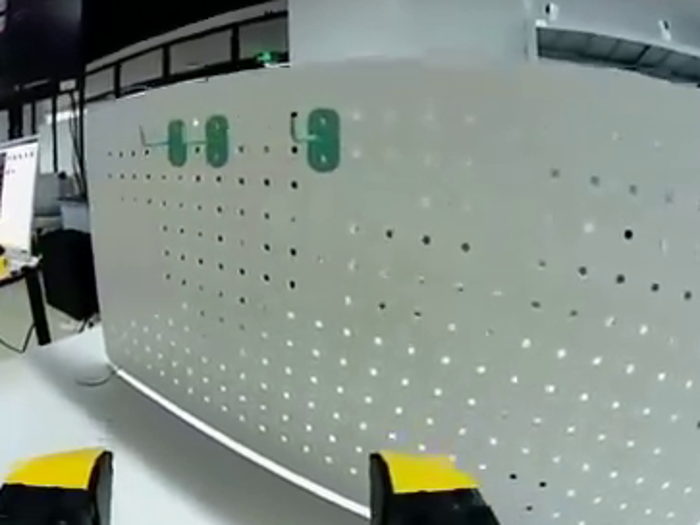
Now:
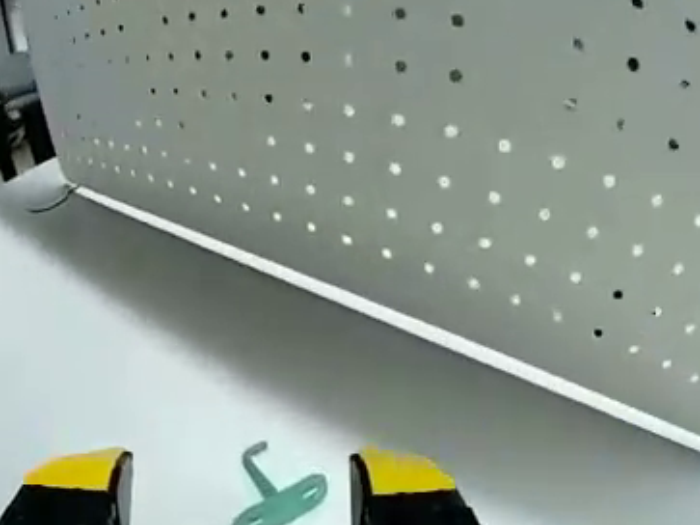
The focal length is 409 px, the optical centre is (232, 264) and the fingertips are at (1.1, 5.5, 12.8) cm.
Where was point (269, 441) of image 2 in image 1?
out of view
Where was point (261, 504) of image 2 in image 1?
out of view
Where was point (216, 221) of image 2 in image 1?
[238, 423]
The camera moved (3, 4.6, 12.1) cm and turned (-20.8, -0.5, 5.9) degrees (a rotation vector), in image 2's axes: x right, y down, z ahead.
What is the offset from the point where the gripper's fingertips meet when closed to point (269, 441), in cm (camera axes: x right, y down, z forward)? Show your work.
In image 1: out of view, so can't triangulate
Depth ≈ 18.8 cm
Right of the camera ≈ 1.8 cm
Down from the camera ≈ 8.8 cm
From the fingertips = (right, down, depth) − fingertips = (1.8, 8.8, 18.8) − (1.1, 5.5, 12.8) = (0.7, 3.3, 6.0) cm
Between the fingers? no
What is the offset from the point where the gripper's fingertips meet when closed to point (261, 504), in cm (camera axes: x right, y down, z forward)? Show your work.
In image 1: out of view, so can't triangulate
Depth ≈ 14.3 cm
Right of the camera ≈ 1.2 cm
Down from the camera ≈ 9.6 cm
From the fingertips = (right, down, depth) − fingertips = (1.2, 9.6, 14.3) − (1.1, 5.5, 12.8) = (0.1, 4.1, 1.5) cm
Between the fingers? no
